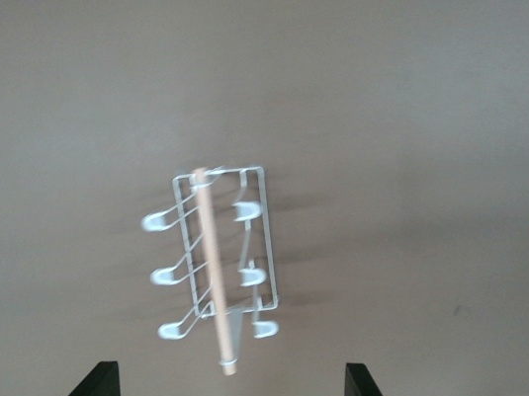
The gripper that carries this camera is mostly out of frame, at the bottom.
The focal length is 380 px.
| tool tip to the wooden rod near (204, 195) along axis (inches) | 10.1 |
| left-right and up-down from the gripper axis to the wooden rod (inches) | left: 1.8, up: 3.5 |
